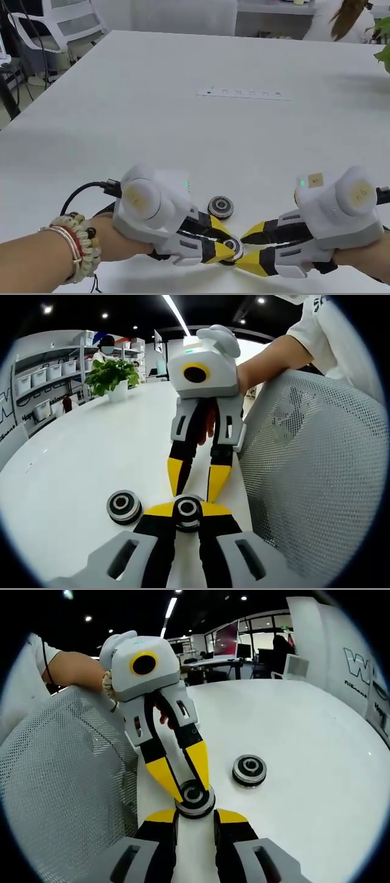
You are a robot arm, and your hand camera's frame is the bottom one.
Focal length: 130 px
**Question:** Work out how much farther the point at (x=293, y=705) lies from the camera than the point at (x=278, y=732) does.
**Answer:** The gap is 9.4 centimetres.

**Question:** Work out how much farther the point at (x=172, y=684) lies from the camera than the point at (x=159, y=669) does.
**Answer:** The gap is 3.1 centimetres.

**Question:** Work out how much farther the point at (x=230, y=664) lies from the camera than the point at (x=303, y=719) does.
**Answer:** The gap is 32.6 centimetres.

